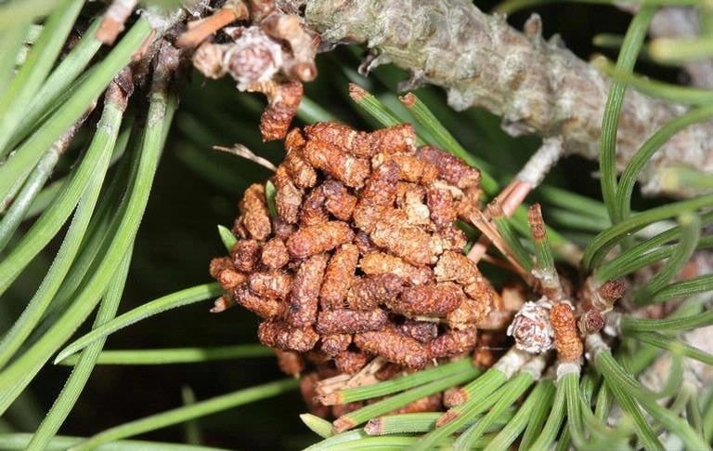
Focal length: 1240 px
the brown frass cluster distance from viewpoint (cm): 12.7
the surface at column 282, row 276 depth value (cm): 12.7
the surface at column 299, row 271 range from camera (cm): 12.5
